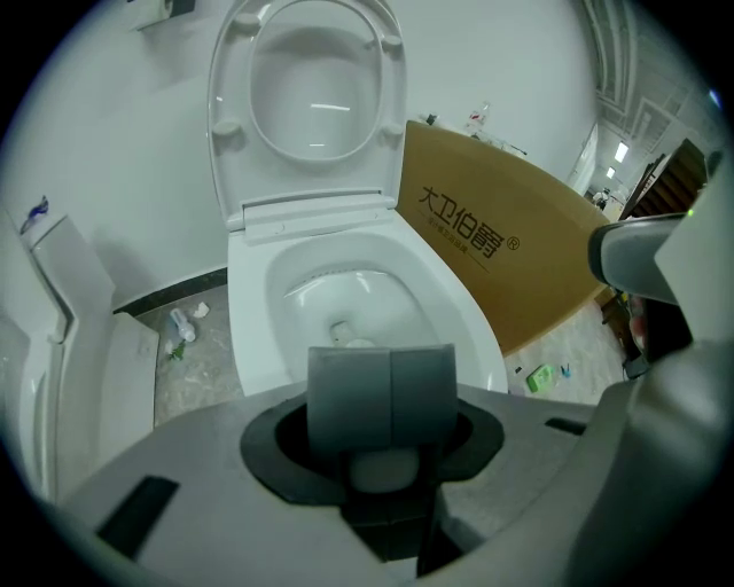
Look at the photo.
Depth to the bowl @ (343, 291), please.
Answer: roughly 0.434 m
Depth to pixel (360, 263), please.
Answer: roughly 0.406 m
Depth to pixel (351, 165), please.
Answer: roughly 0.307 m
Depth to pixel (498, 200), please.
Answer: roughly 0.356 m
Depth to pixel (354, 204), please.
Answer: roughly 0.348 m
